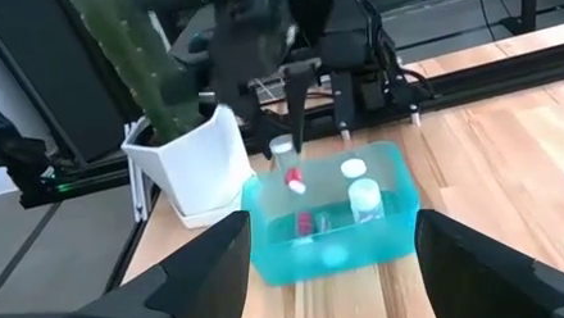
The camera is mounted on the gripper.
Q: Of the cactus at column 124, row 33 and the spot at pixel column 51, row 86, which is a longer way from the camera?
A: spot at pixel column 51, row 86
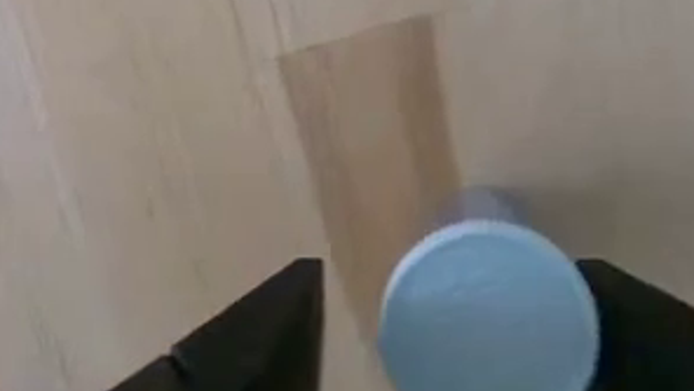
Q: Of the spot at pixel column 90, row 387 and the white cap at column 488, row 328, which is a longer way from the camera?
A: spot at pixel column 90, row 387
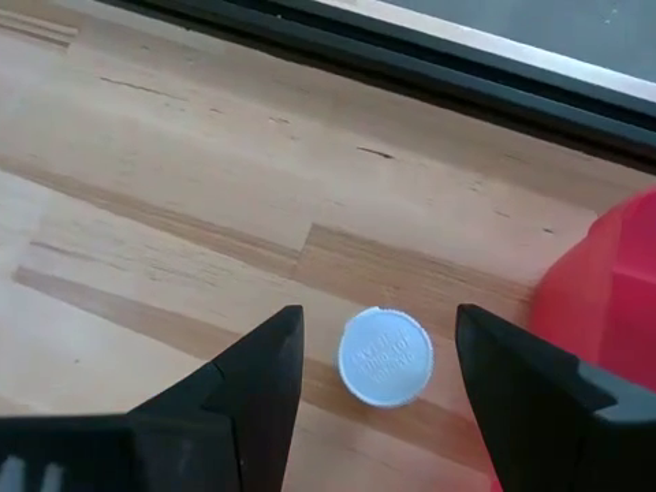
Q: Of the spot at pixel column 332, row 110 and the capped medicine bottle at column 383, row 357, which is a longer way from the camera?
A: spot at pixel column 332, row 110
